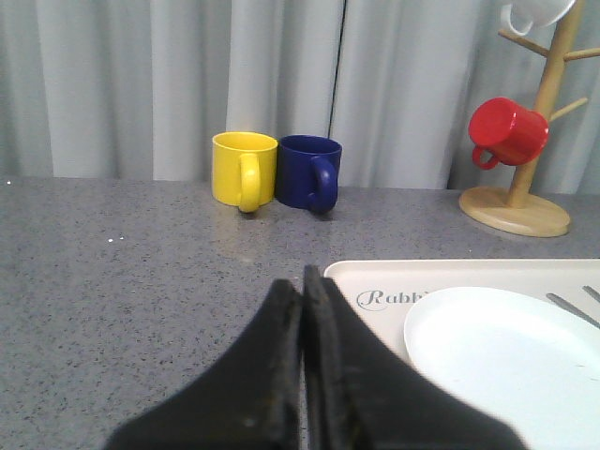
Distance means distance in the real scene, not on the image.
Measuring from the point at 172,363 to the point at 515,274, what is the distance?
0.37m

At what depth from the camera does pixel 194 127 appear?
0.66 metres

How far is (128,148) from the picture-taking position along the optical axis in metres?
0.67

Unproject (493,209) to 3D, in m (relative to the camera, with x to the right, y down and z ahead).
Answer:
(0.272, 0.008, 0.653)

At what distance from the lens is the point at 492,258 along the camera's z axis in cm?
54.4

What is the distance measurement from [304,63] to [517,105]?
11.04 inches

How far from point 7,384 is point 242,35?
18.49 inches

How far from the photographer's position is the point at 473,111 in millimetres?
716

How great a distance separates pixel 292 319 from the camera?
9.7 cm

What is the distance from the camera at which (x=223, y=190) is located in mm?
613

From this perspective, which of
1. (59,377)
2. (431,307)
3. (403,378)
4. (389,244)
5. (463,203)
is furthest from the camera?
(463,203)

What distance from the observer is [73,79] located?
60.7 cm

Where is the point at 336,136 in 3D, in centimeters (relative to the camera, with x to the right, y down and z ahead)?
(5.2, -10.1, 68.3)

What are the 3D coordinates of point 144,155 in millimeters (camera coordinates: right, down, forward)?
(-229, -72, 676)

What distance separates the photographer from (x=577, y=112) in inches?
28.46

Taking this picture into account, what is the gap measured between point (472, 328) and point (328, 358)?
0.37m

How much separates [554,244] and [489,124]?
0.579 ft

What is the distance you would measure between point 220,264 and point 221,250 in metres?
0.03

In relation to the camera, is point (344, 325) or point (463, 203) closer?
point (344, 325)

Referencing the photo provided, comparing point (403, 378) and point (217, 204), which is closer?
point (403, 378)

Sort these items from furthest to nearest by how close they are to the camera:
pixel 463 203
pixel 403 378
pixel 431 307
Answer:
1. pixel 463 203
2. pixel 431 307
3. pixel 403 378

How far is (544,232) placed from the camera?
0.61 metres
